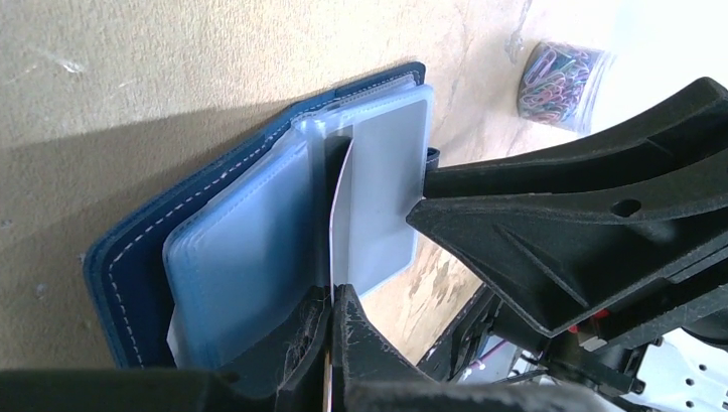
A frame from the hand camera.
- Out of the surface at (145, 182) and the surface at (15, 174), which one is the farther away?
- the surface at (145, 182)
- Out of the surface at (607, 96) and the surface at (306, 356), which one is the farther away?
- the surface at (607, 96)
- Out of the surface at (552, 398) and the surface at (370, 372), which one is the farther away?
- the surface at (370, 372)
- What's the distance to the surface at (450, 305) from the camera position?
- 38.2 cm
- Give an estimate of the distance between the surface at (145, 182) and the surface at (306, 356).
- 5.9 cm
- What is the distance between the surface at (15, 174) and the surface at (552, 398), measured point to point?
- 9.8 cm
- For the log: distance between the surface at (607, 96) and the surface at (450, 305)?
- 20.5 cm
